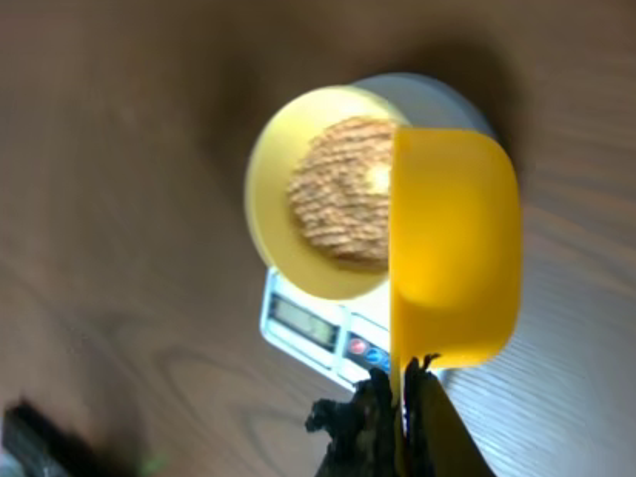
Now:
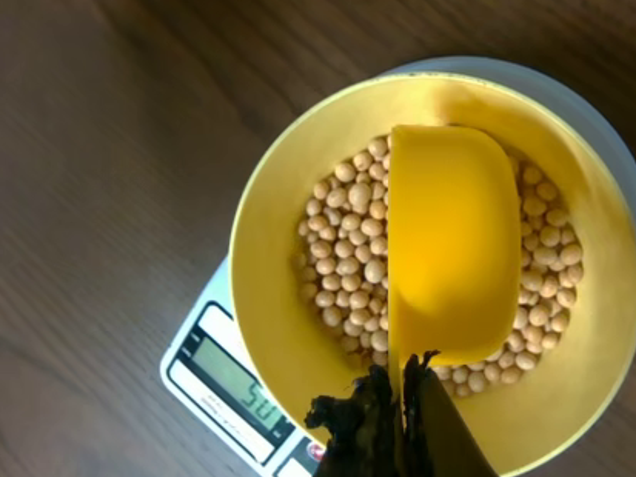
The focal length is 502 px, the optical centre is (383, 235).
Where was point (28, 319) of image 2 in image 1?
[192, 331]
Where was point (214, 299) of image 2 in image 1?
[274, 271]
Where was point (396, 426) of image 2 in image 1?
on the gripper
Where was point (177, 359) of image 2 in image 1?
[268, 318]
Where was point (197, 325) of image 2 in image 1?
[272, 292]
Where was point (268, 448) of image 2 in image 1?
[330, 356]
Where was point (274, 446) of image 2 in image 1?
[333, 353]
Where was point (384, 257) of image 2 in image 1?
[335, 202]
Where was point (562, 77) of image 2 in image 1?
[419, 72]
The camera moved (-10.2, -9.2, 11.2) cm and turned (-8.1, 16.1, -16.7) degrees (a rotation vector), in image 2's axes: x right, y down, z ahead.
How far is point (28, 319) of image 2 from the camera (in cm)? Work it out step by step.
Match in image 1: (192, 331)
Lens distortion: small
Without the rotation = (192, 331) rotated by (8.1, -16.1, 16.7) degrees = (-3, 179)
Shift in y = 179 - 319 = -140 px
Pixels from centre = 179 - 235 = -56 px
Depth = (focal length * move down - pixels from centre * move ahead) / shift = (502 * (-9.2) - (-56) * 11.2) / (-140) = (-4618.4 - (-627.2)) / (-140) = -3991.2 / (-140) = 28.5 cm
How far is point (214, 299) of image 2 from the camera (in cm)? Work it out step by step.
Match in image 1: (274, 271)
Lens distortion: small
Without the rotation = (274, 271) rotated by (8.1, -16.1, 16.7) degrees = (117, 142)
Shift in y = 142 - 299 = -157 px
Pixels from centre = 142 - 235 = -93 px
Depth = (focal length * move down - pixels from centre * move ahead) / shift = (502 * (-9.2) - (-93) * 11.2) / (-157) = (-4618.4 - (-1041.6)) / (-157) = -3576.8 / (-157) = 22.8 cm
